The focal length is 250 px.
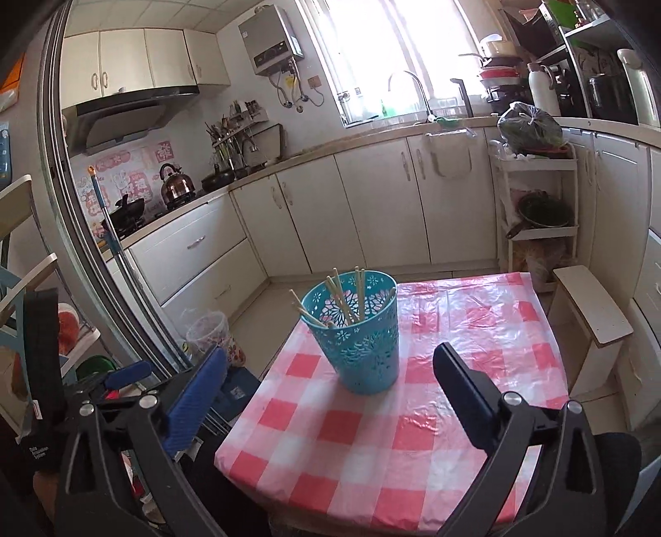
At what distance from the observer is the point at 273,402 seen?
0.397 m

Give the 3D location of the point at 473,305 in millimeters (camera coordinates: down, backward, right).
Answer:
(58, -451, 286)

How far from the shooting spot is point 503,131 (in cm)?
67.9

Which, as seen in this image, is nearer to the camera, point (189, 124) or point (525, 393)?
point (525, 393)

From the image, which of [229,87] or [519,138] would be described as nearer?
[519,138]

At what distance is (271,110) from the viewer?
1.614m

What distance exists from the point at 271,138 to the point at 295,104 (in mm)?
323

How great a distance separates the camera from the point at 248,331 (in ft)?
4.643

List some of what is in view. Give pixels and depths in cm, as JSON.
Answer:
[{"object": "copper kettle", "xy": [177, 186], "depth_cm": 135.6}]

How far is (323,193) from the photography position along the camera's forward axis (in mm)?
1306

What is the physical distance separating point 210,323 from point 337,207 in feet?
2.907

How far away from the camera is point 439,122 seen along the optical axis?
0.886m

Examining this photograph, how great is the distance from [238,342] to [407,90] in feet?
6.267

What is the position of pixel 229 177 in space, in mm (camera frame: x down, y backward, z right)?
(-698, -1598, -715)

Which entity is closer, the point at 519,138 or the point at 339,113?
the point at 519,138

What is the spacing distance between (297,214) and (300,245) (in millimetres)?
207

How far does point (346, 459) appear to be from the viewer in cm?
27.5

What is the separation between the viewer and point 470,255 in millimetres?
1183
